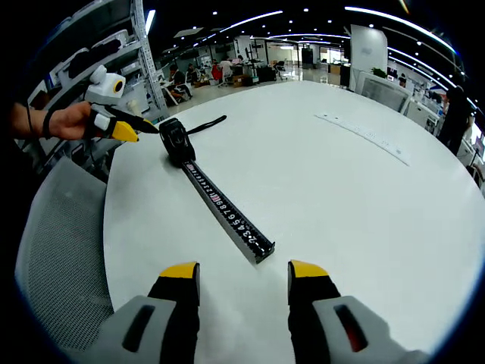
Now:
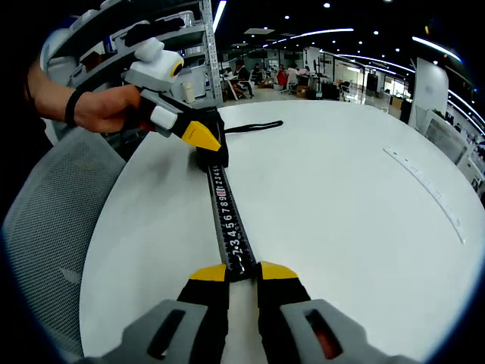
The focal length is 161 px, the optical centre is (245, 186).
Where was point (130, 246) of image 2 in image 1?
[145, 238]
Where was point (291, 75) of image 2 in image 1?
[225, 67]
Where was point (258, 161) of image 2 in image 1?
[218, 148]
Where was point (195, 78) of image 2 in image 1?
[138, 94]
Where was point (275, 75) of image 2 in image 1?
[209, 71]
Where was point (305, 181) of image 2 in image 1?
[257, 152]
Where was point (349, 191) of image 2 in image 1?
[291, 149]
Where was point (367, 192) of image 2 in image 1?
[306, 146]
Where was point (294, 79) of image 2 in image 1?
[228, 70]
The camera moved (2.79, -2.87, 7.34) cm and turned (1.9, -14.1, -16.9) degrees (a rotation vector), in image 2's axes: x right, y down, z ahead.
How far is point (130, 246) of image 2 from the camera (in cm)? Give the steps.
In image 1: (145, 238)
Lens distortion: too large to triangulate
Estimated depth ≈ 14.6 cm
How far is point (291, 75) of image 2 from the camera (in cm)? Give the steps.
In image 1: (225, 67)
Lens distortion: too large to triangulate
Estimated depth ≈ 401.6 cm
